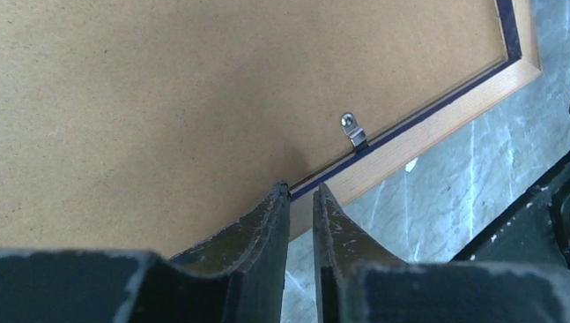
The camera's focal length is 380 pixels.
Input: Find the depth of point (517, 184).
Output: 0.238 m
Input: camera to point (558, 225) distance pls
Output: 0.253 m
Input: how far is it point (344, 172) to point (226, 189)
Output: 0.050 m
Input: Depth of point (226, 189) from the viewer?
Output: 0.152 m
